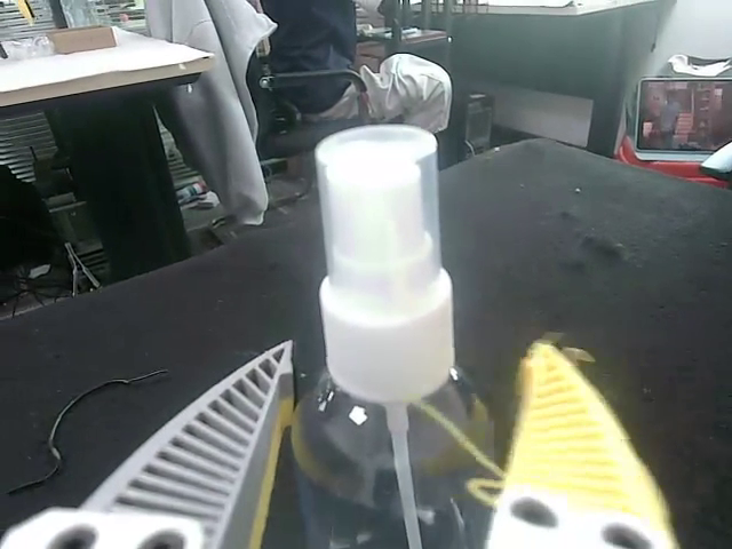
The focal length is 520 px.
Prompt: Distance of pixel x=208, y=337 from the lens? Answer in centimetres.
Response: Approx. 27.8 cm

Prompt: camera to pixel x=201, y=291 distance pls
Answer in centimetres.
Response: Approx. 31.9 cm

Prompt: what depth is pixel x=228, y=494 at
Answer in centimetres.
Response: Approx. 8.5 cm

Prompt: Say the depth of pixel x=427, y=114. Answer in centimetres.
Response: Approx. 189.6 cm

Prompt: From pixel x=427, y=114, how far is pixel x=376, y=100? Answer in centimetres.
Response: Approx. 19.7 cm

Prompt: How far is pixel x=376, y=100 from me, looking through this camera? Answer in centimetres.
Response: Approx. 193.6 cm

Prompt: What distance separates pixel x=126, y=368 from the camera? Answer in centimetres.
Response: Approx. 26.1 cm

Prompt: 14 cm — is pixel x=654, y=353 closer than that to the camera? (yes/no)
Response: No

